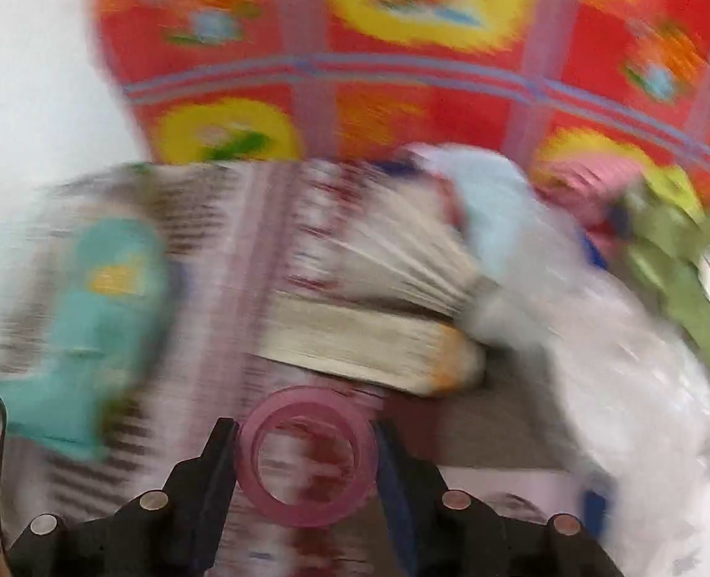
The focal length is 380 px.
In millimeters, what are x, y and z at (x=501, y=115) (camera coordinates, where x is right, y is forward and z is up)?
(102, 231, 120)

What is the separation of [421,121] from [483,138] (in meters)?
0.046

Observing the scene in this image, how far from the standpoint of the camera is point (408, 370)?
165 millimetres

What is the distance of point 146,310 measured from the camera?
0.594 ft

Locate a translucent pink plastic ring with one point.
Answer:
(307, 457)

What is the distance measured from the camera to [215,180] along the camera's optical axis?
9.83 inches

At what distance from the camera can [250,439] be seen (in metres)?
0.108

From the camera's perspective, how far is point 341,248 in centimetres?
21.0

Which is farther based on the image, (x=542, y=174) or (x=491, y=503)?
(x=542, y=174)

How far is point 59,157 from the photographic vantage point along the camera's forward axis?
0.283 meters

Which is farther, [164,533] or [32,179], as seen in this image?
[32,179]

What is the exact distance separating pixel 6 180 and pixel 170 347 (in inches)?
14.93

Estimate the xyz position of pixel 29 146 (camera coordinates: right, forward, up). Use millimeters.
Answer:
(-323, 267, 160)

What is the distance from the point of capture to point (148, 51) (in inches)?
7.80

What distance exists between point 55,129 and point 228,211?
22.2 cm

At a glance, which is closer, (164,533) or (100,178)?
(164,533)

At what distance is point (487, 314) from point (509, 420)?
49 millimetres

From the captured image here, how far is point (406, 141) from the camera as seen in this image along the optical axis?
262 mm
